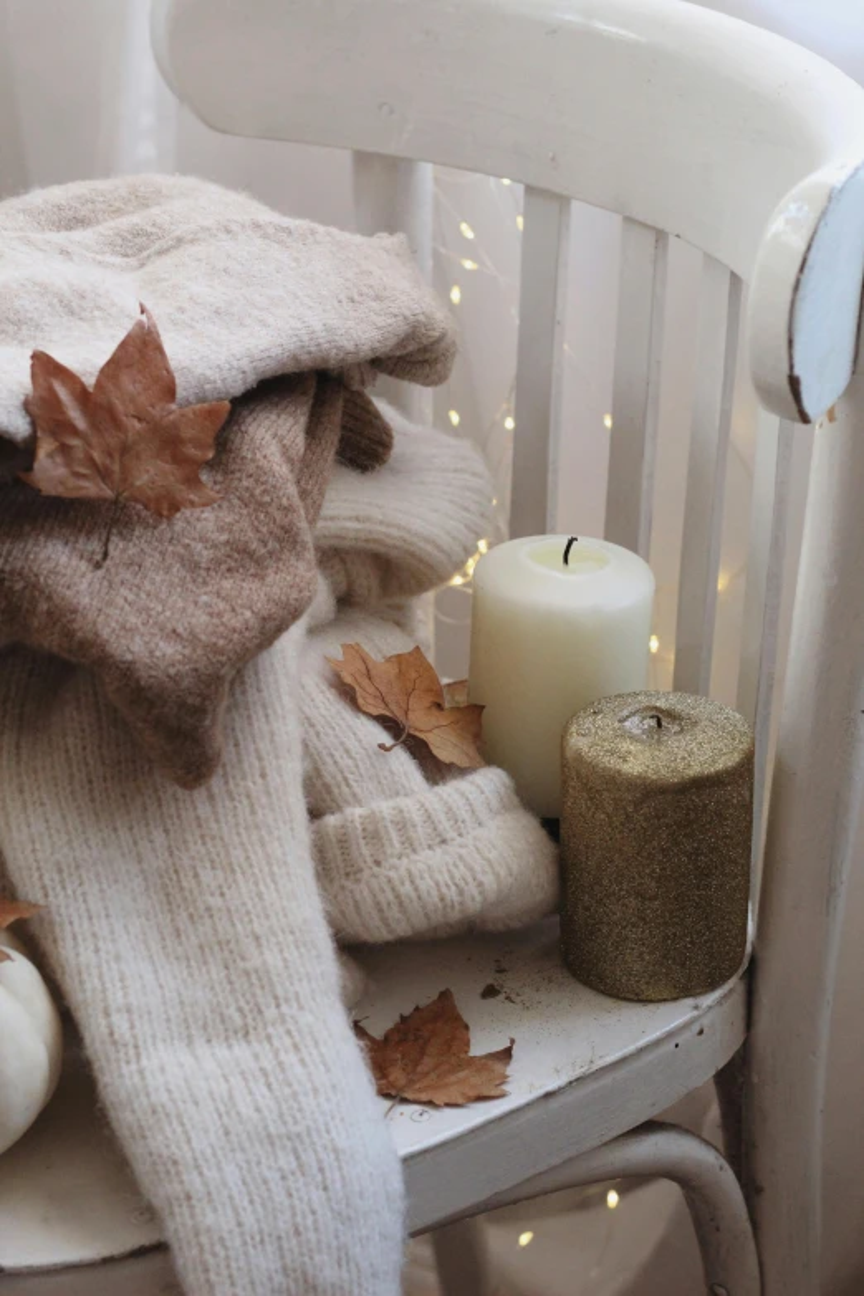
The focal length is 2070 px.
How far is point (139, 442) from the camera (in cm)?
67.9
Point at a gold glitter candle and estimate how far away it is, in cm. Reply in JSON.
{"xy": [654, 844], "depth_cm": 73.5}
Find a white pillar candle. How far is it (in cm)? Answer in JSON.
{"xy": [552, 649], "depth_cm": 79.4}
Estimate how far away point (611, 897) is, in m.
0.75
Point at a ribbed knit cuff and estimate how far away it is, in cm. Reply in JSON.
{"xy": [436, 863], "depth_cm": 73.1}
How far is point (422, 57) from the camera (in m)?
0.90
